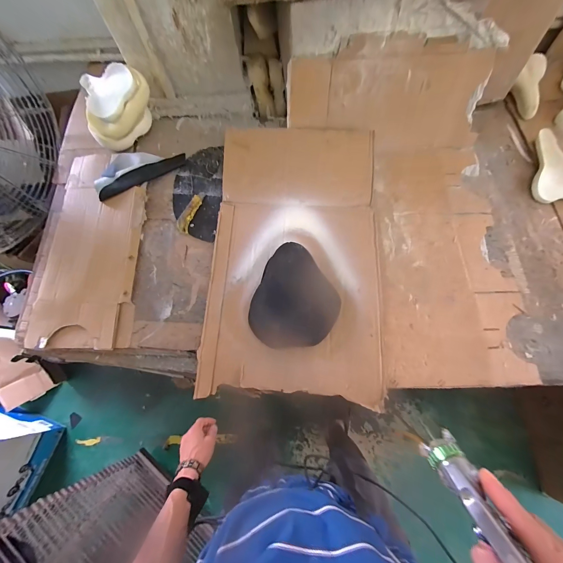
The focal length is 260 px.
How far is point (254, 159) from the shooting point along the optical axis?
79.9 cm

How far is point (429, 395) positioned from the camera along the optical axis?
4.494ft

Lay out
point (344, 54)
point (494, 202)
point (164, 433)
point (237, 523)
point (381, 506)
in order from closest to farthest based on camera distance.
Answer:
point (237, 523) < point (381, 506) < point (344, 54) < point (494, 202) < point (164, 433)

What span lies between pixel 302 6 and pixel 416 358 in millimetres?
887

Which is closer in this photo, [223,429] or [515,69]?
[515,69]

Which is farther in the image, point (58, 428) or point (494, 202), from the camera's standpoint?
point (58, 428)

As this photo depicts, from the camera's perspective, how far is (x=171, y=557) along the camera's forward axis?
38.6 centimetres

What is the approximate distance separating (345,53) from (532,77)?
782 millimetres

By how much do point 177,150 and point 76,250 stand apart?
45.4 centimetres

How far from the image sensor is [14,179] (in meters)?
0.805

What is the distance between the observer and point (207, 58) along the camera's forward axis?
2.562 ft

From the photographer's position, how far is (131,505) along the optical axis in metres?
1.038

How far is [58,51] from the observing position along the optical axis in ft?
3.313

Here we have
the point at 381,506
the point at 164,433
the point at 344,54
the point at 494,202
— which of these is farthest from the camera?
the point at 164,433

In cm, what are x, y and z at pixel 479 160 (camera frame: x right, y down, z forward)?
(65.9, -40.5, 86.6)

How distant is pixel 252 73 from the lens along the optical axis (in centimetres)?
82.9

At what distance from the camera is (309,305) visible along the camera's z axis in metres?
0.703

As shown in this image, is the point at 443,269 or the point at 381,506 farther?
the point at 443,269

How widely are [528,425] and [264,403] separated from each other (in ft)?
4.251

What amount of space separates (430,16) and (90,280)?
44.42 inches

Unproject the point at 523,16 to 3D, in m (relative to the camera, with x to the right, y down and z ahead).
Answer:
(0.731, -0.801, 0.786)

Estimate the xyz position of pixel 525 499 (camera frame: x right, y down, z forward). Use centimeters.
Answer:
(115.0, 102.4, 122.4)

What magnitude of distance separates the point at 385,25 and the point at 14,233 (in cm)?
120.7
